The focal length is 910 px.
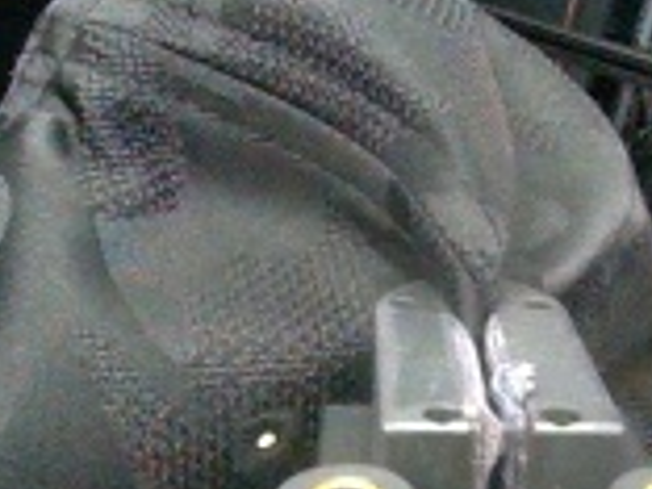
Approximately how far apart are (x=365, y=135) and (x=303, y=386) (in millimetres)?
38

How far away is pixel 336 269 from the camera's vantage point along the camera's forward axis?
114 millimetres

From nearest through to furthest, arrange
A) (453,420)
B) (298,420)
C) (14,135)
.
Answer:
(453,420), (298,420), (14,135)

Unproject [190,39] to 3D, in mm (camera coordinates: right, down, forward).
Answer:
(-18, -27, 124)

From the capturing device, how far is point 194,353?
0.330 feet

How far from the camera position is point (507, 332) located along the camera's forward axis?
10.1 centimetres

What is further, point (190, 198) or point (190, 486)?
point (190, 198)

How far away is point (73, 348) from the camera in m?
0.098

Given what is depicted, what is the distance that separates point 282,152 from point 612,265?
0.064 metres

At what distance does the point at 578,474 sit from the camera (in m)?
0.079

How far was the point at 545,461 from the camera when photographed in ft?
0.259

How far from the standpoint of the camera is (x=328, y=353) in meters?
0.105

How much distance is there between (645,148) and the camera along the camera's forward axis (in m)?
2.076

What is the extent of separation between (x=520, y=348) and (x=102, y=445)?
0.045 metres

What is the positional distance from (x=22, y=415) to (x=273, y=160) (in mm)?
46

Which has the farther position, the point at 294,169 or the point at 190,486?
the point at 294,169

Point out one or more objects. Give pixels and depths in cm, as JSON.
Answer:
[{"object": "cap", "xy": [177, 298], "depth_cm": 10.7}]

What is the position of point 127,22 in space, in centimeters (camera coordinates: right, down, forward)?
(-2.6, -3.0, 12.6)
